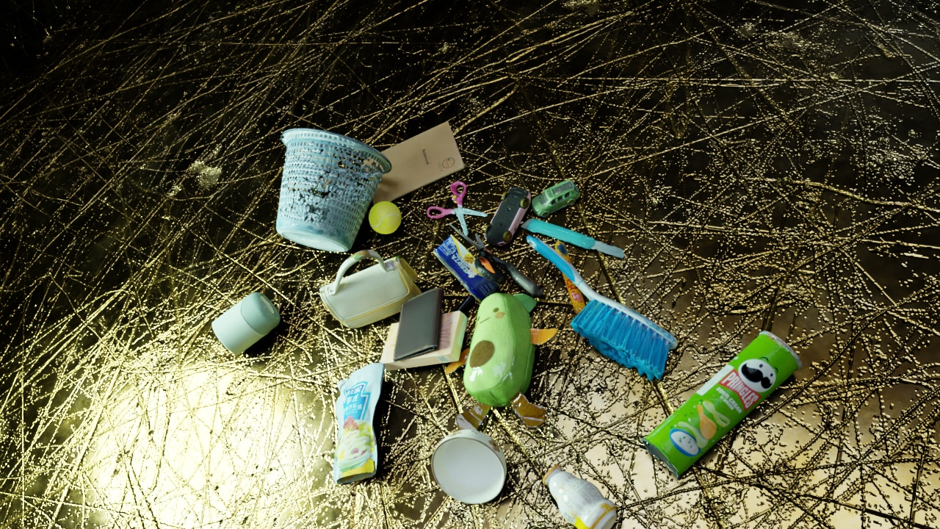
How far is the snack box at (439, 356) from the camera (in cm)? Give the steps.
Opposite edges: (382, 352), (464, 335)
Actual span: about 14.5 cm
Span in pixels = sqrt((464 - 382)^2 + (352 - 335)^2) = 84 px
Focal length: about 670 px
Distance from the camera = focal length * actual span / span in pixels = 670 * 14.5 / 84 = 115.7 cm
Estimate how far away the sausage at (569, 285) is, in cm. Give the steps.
Opposite edges: (558, 240), (580, 311)
Actual span: about 12.8 cm
Span in pixels = sqrt((580 - 558)^2 + (311 - 240)^2) = 74 px
Distance from the camera = focal length * actual span / span in pixels = 670 * 12.8 / 74 = 115.9 cm
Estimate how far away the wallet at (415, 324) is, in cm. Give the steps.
Opposite edges: (440, 288), (394, 361)
Actual span: about 14.8 cm
Span in pixels = sqrt((440 - 394)^2 + (361 - 288)^2) = 86 px
Distance from the camera = focal length * actual span / span in pixels = 670 * 14.8 / 86 = 115.3 cm
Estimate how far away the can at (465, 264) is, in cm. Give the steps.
Opposite edges: (442, 242), (490, 294)
Actual span: about 12.8 cm
Span in pixels = sqrt((490 - 442)^2 + (294 - 242)^2) = 71 px
Distance from the camera = focal length * actual span / span in pixels = 670 * 12.8 / 71 = 120.8 cm
